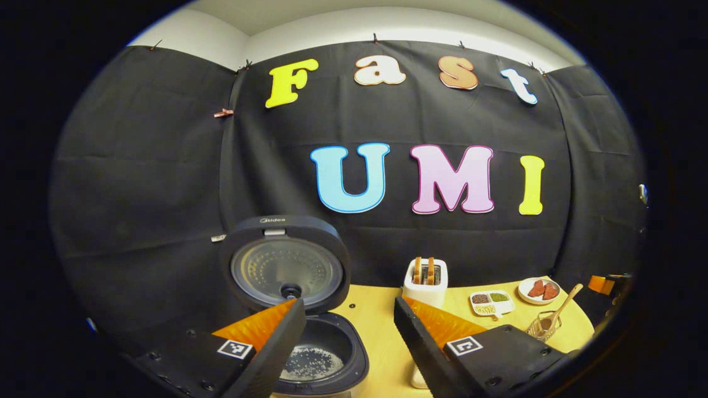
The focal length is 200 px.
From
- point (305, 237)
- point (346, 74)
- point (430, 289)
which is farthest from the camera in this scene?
point (346, 74)

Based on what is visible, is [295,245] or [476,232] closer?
[295,245]

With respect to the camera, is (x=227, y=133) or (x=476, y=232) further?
(x=227, y=133)

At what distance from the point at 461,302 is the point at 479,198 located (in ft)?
1.355

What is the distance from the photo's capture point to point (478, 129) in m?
0.603

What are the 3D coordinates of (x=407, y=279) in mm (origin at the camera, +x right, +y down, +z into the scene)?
(145, 240, 479)

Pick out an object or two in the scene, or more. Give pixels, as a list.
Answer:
- rice cooker (322, 361)

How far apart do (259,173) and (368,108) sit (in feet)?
1.891

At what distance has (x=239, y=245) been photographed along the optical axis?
0.261m

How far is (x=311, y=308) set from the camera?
318 millimetres

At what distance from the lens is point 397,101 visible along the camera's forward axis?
27.52 inches

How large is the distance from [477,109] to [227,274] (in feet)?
3.099

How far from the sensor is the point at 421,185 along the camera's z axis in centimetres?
67.1

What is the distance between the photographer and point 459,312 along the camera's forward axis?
1.500ft

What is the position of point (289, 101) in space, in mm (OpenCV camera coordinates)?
(-302, -531, 818)

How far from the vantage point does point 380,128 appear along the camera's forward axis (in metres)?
0.721

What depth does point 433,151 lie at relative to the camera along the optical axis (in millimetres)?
652

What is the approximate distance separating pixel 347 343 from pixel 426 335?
0.300m
